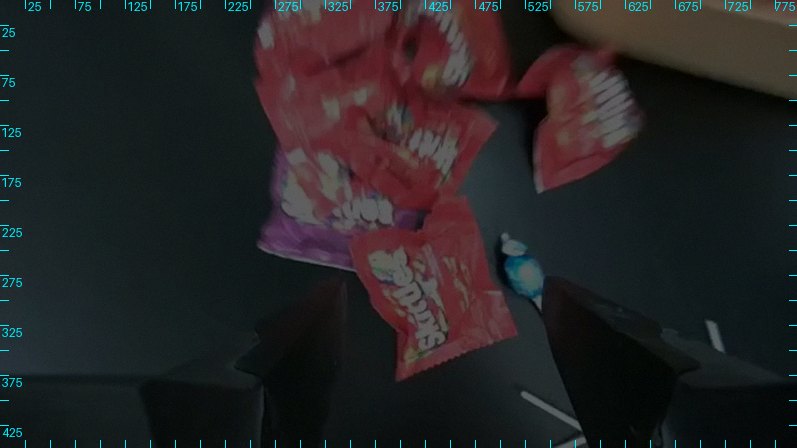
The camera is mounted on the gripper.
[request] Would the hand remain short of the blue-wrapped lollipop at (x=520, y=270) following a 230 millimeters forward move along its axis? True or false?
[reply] False.
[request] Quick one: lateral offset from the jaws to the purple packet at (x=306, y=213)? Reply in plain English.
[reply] Probably 62 millimeters to the left.
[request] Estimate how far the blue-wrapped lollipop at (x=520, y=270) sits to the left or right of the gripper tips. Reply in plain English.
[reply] Maybe 53 millimeters to the right.
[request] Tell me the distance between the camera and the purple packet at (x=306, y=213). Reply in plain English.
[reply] The purple packet at (x=306, y=213) sits about 211 millimeters away.
